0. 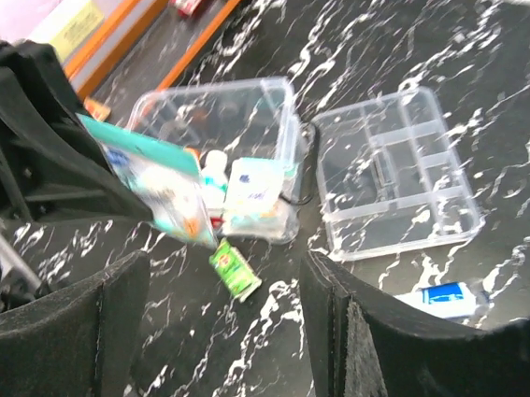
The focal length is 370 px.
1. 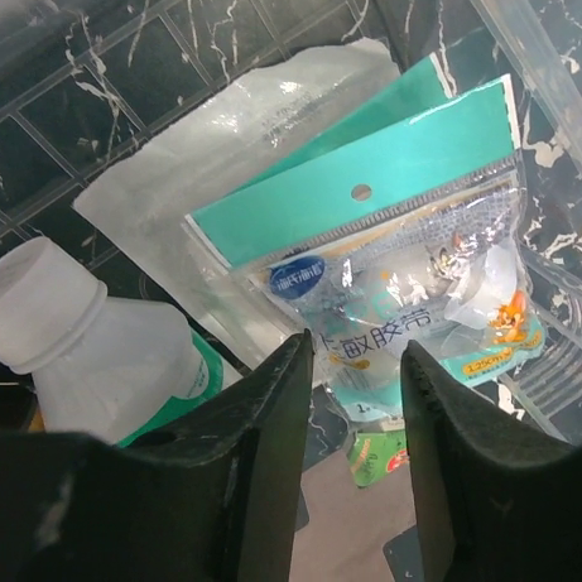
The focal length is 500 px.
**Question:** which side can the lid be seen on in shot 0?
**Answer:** Right

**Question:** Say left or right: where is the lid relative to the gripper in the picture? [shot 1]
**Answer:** Left

